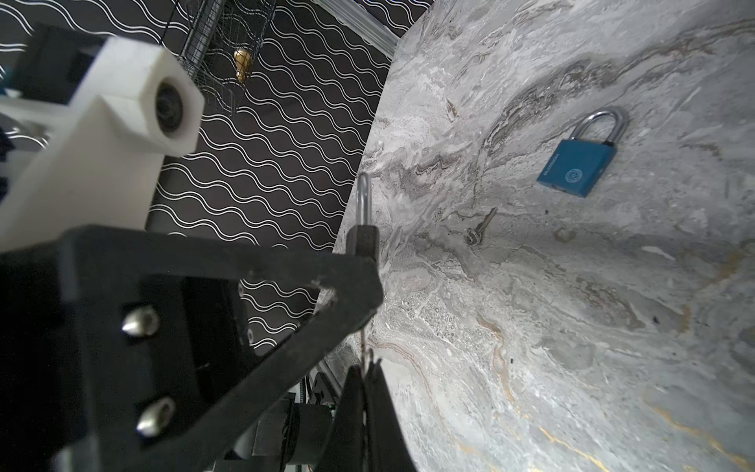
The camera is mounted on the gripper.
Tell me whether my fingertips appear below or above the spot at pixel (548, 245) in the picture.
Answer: below
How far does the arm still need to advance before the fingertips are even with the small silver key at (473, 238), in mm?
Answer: 177 mm
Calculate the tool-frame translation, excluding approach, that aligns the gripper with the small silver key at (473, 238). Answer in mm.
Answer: right by 116 mm and down by 43 mm
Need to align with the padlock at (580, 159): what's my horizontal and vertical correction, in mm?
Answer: right by 161 mm and up by 43 mm
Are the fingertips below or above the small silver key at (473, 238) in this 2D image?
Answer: below
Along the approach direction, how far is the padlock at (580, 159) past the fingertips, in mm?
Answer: 130 mm
